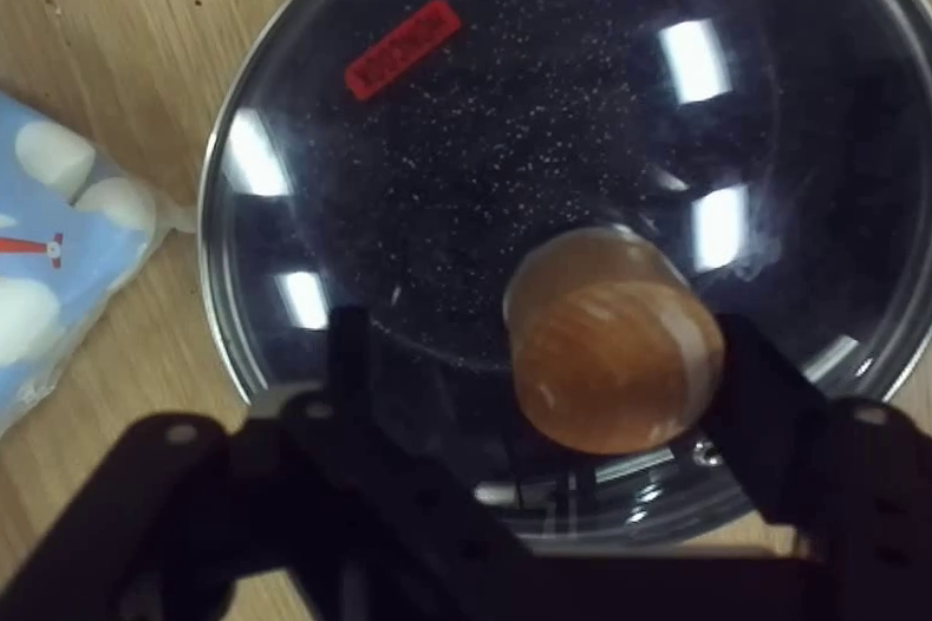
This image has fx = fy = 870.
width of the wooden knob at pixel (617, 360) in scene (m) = 0.034
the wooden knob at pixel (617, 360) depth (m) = 0.140
